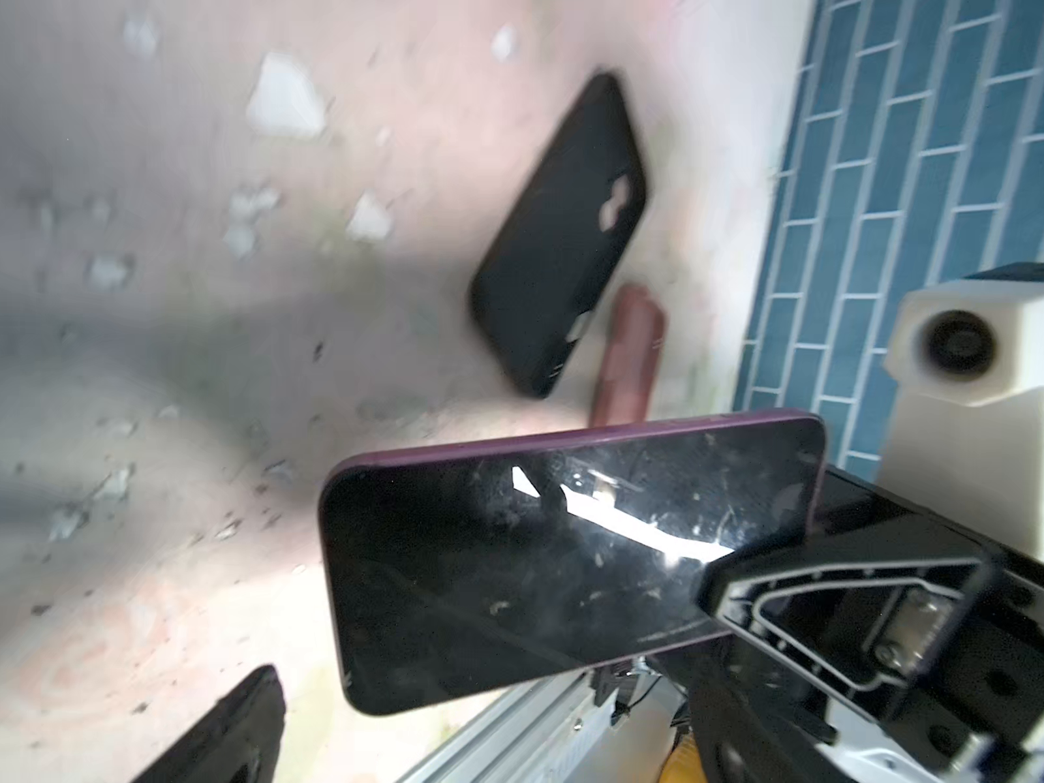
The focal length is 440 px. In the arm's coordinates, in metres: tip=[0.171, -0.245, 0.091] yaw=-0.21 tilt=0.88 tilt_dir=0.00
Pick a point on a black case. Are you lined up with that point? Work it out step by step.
Black case: at (557, 236)
Where the gripper would land, going straight down: (416, 636)
Offset right in the picture: about 0.154 m
Offset up in the picture: about 0.097 m
Picture right, in the arm's axes = (cos(yaw), sin(yaw)) = (cos(-0.21), sin(-0.21)) = (0.978, -0.208)
Picture up, in the arm's axes = (-sin(yaw), cos(yaw)) = (0.208, 0.978)
Move = offset right * picture right + offset up * picture up = 0.154 * (0.978, -0.208) + 0.097 * (0.208, 0.978) = (0.171, 0.063) m
New position = tip + move = (0.171, -0.245) + (0.171, 0.063) = (0.342, -0.182) m
Length of the move = sqrt(0.171^2 + 0.063^2) = 0.182 m
Lined up (within 0.02 m)? 0.182 >= 0.02, so no
